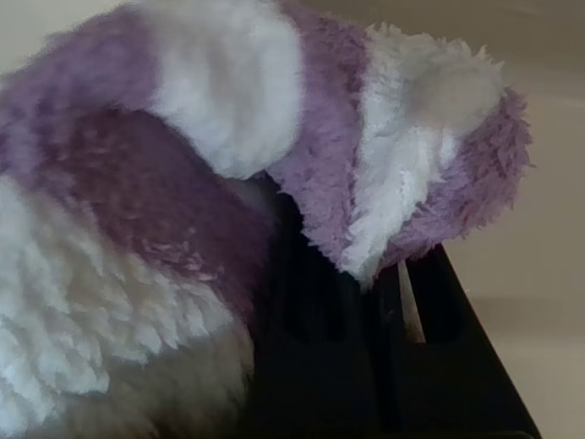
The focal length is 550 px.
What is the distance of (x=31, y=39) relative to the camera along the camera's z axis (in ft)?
0.441

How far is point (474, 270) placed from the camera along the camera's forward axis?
0.162m

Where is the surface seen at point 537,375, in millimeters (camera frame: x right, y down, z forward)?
(73, 46, 164)

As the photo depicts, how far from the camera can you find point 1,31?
131mm

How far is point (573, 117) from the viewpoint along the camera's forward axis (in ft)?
0.529

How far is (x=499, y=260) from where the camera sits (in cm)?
16.3

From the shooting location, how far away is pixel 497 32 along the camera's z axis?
0.152 m

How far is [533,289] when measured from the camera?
0.164m

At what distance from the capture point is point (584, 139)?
16.2 centimetres

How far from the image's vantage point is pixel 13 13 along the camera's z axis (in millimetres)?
131
